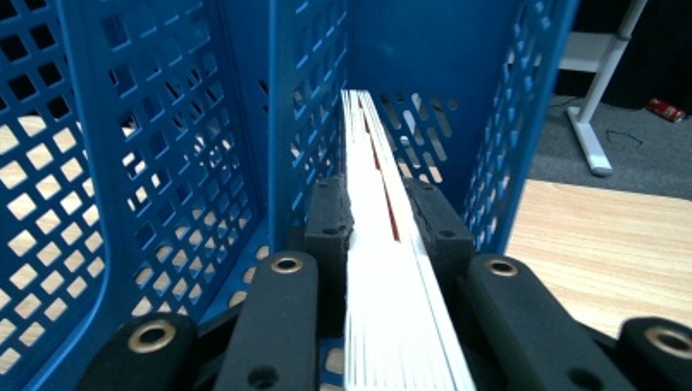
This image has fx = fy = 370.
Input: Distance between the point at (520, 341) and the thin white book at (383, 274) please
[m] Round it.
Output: approx 0.03 metres
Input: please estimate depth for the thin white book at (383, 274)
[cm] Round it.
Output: 8 centimetres, roughly.
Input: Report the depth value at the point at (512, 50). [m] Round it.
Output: Looks like 0.16 metres.
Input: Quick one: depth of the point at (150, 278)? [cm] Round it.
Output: It's roughly 20 centimetres from the lens.
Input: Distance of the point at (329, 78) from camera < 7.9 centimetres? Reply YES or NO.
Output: NO.
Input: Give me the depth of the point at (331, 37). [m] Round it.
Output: It's about 0.18 metres away.
